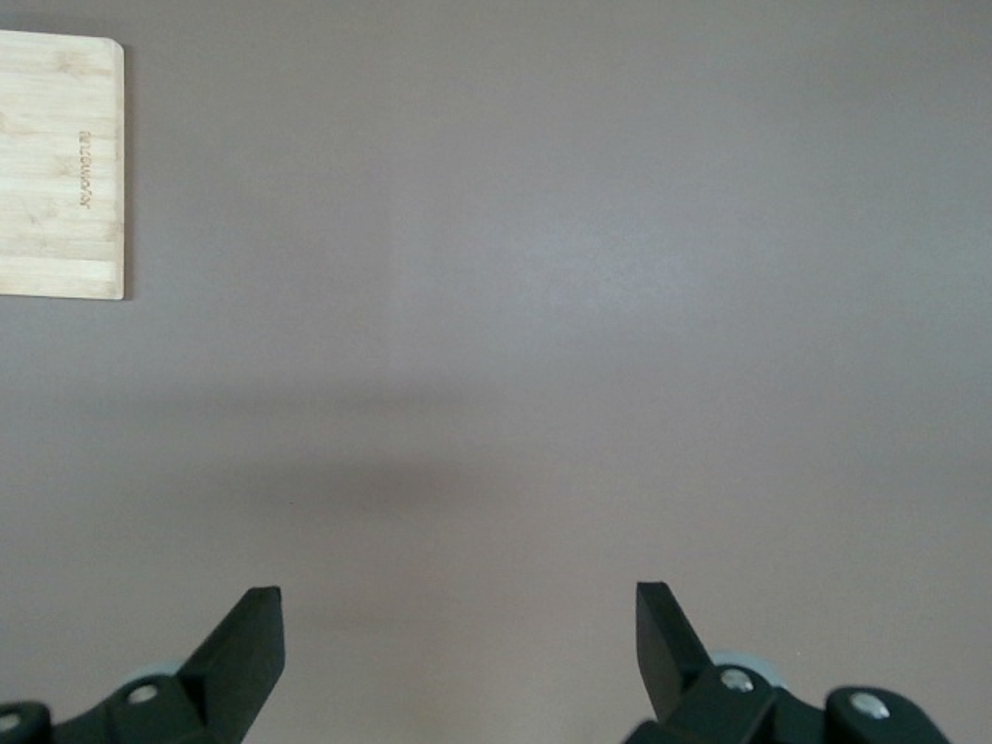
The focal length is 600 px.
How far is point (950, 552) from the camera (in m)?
0.623
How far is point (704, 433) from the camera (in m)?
0.607
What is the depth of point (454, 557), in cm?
61.8
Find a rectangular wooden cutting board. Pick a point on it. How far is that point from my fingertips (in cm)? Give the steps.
Where the fingertips would meet: at (460, 592), depth ≈ 16.4 cm
Rectangular wooden cutting board: at (59, 81), depth ≈ 55.3 cm
Forward = object depth − fingertip depth = 55.3 − 16.4 = 38.9 cm
Right of the fingertips ≈ -39.8 cm
Down from the fingertips ≈ -33.2 cm
Distance = √(forward² + right² + down²) = √(38.9² + (-39.8)² + (-33.2)²) = 64.8 cm
